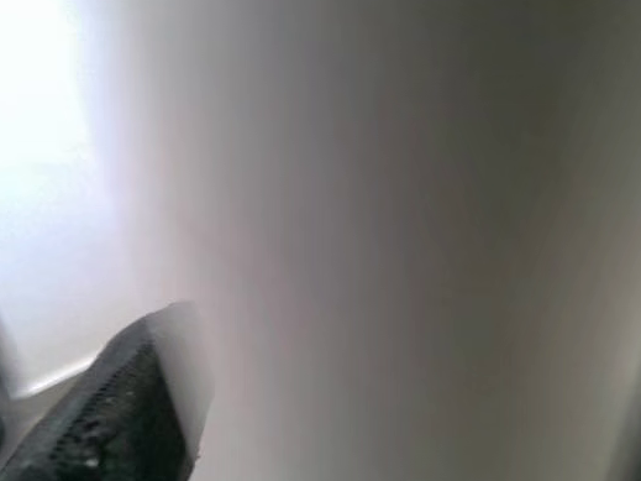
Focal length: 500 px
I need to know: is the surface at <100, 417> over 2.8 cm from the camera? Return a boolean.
true
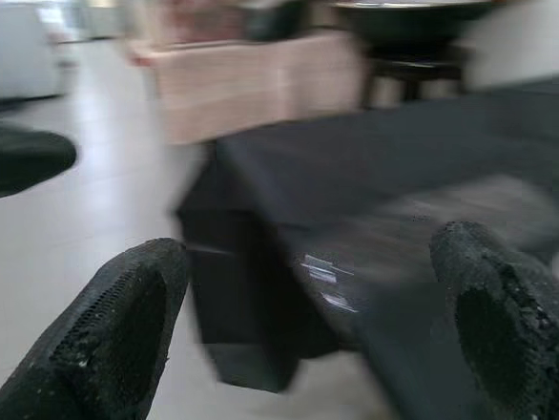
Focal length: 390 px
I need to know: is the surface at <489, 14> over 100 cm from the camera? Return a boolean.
false
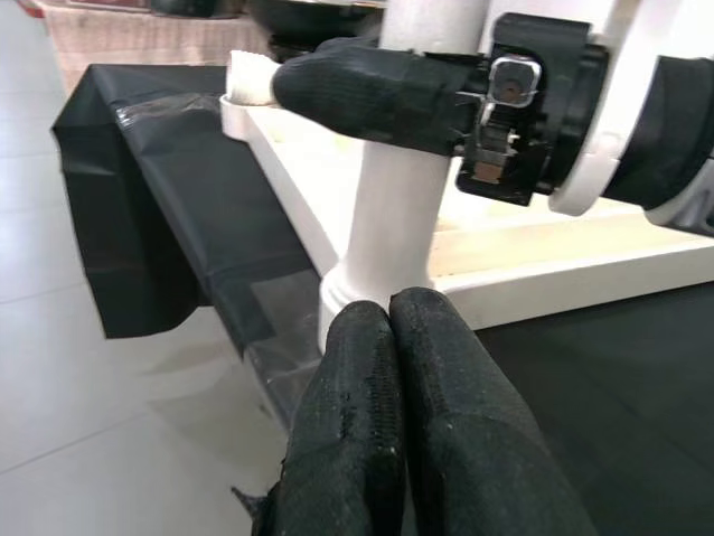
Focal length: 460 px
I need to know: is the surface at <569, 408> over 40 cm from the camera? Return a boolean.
false
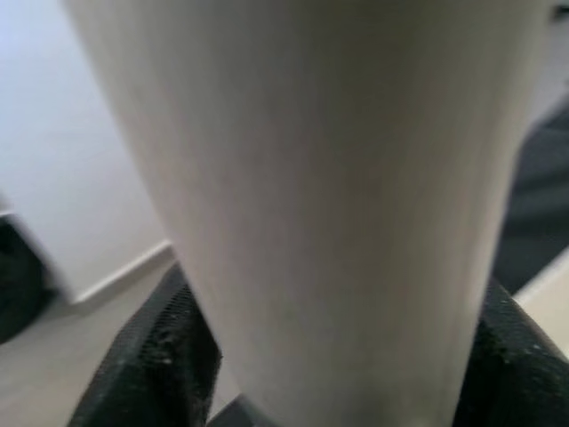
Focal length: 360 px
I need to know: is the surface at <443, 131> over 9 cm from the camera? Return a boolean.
false
